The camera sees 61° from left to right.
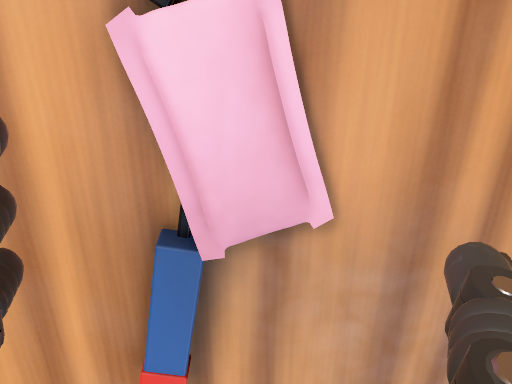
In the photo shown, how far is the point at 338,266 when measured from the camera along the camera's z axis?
0.891ft

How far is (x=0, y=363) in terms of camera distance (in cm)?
30.8

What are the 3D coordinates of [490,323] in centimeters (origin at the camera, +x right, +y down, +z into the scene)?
(5.4, 3.0, 10.0)

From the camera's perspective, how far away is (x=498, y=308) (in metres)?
0.10

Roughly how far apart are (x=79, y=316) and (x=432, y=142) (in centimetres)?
24.5

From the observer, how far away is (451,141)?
235mm

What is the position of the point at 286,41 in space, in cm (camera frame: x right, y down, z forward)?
(1.4, -7.1, 20.4)

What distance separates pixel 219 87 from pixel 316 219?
9.2 centimetres

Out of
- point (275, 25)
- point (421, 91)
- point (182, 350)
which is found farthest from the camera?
point (182, 350)

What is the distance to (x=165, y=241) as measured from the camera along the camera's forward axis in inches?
9.65

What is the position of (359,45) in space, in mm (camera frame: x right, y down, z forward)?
(50, -71, 212)

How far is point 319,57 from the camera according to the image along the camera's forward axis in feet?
0.70

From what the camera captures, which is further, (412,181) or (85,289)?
(85,289)

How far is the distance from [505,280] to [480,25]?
14.4 centimetres

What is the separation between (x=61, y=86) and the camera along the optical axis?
22.0cm

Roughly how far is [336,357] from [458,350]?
0.735 feet

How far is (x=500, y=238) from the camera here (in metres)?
0.26

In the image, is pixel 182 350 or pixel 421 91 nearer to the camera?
pixel 421 91

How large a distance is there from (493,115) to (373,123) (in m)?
0.06

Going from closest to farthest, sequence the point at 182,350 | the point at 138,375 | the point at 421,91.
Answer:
the point at 421,91 → the point at 182,350 → the point at 138,375

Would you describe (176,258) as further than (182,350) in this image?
No

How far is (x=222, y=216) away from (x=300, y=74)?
0.08m

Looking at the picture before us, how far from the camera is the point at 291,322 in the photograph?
11.51 inches
